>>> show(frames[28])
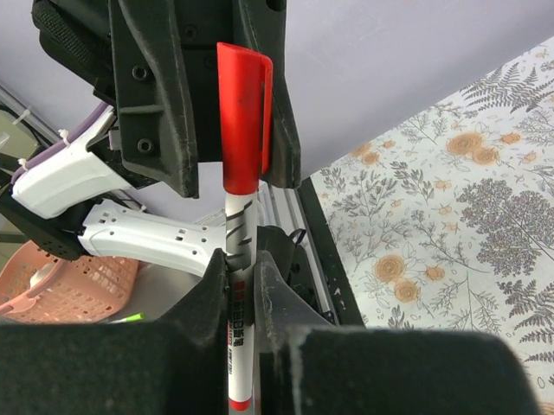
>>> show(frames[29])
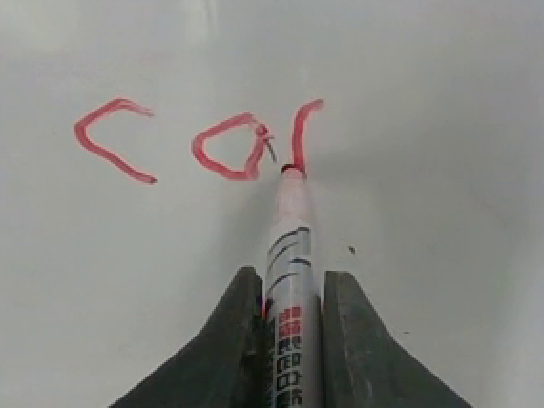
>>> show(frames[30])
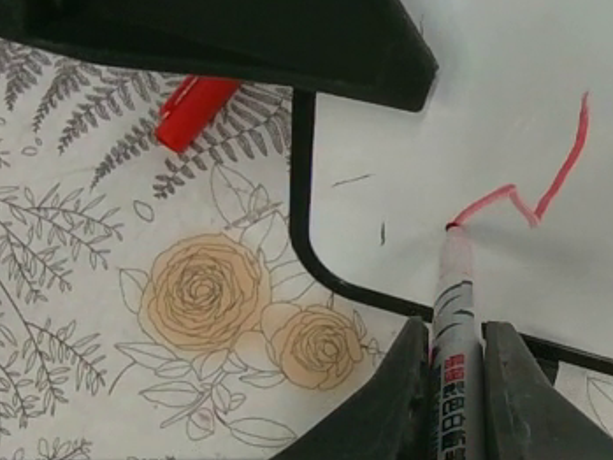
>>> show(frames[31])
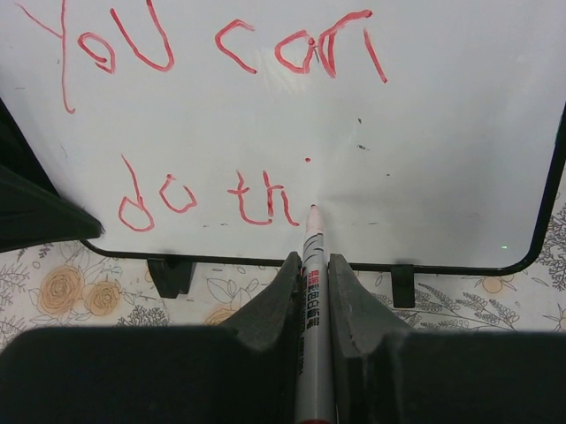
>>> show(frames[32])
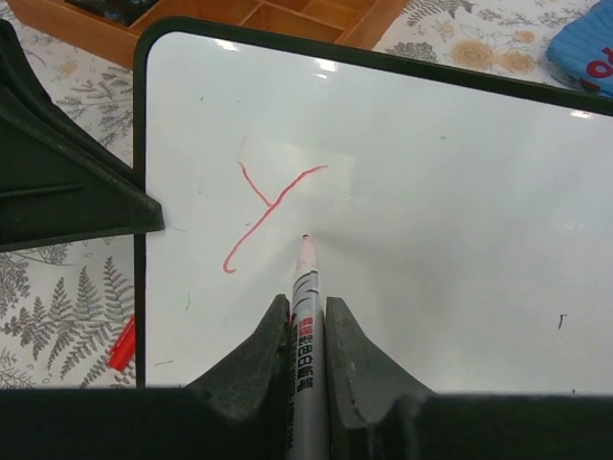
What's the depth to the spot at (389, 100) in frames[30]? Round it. 7 inches.
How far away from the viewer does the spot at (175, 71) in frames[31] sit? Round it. 8 inches.
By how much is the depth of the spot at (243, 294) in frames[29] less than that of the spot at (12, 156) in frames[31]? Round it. 5 inches.
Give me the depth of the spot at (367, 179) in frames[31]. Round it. 8 inches.
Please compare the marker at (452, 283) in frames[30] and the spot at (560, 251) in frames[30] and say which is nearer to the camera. The marker at (452, 283) in frames[30].
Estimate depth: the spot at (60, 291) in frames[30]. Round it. 10 inches.
